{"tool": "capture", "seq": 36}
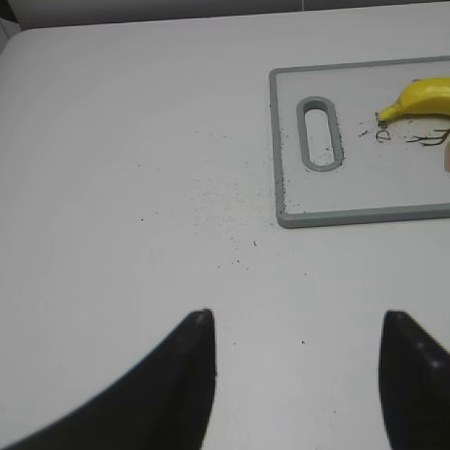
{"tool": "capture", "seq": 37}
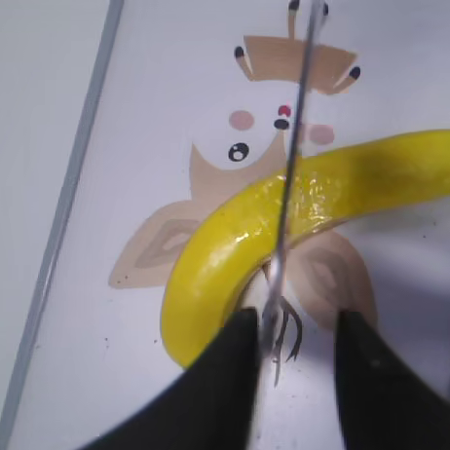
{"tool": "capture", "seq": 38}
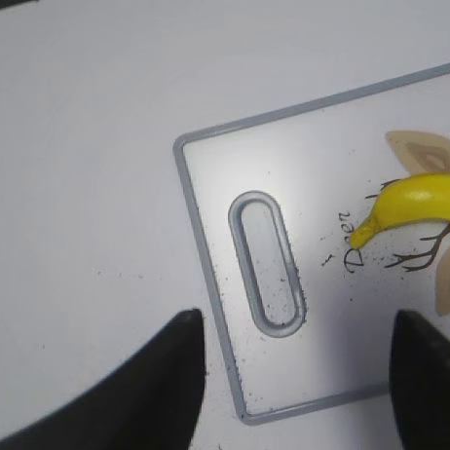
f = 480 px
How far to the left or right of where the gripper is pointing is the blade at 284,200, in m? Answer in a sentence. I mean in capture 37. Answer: The left-right offset of the blade at 284,200 with respect to the end effector is 0.004 meters to the left.
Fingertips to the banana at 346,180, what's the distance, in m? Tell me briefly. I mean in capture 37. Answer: The banana at 346,180 lies roughly 0.103 meters from the fingertips.
